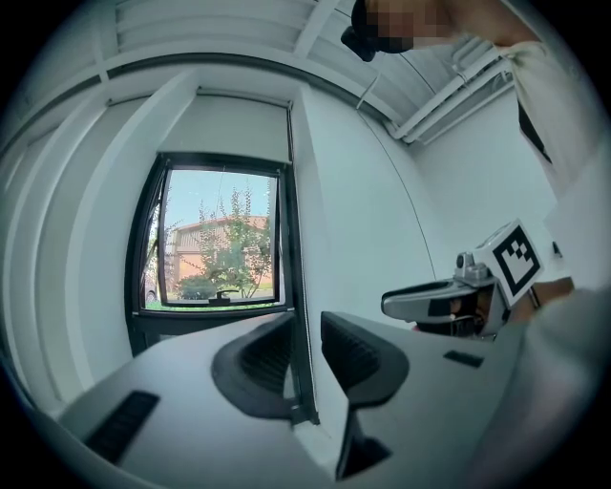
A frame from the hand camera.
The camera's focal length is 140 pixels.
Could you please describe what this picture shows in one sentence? A fisheye view from a gripper shows its two jaws in a white room, with a dark-framed opening looking out on greenery and a building, and a person with a blurred face at the upper right beside a device bearing a black-and-white square marker.
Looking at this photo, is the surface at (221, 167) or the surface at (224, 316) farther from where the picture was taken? the surface at (221, 167)
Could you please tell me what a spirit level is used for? Checking whether a surface is level
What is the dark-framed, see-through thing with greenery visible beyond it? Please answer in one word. Window
